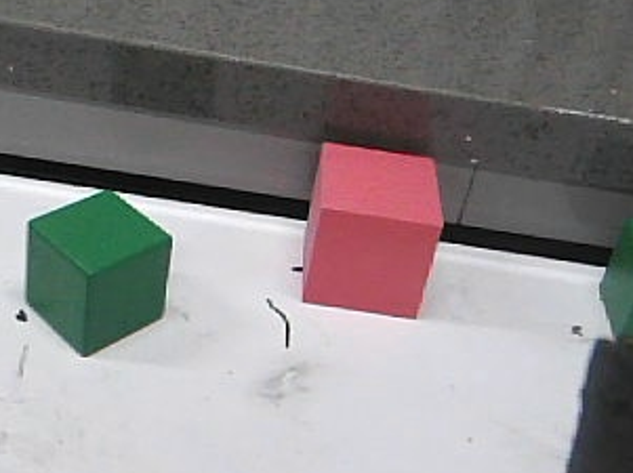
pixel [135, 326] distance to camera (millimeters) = 482
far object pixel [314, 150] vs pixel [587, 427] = pixel [314, 150]
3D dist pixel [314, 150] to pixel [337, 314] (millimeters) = 92
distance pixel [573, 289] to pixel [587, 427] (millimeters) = 479
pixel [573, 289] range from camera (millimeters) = 571
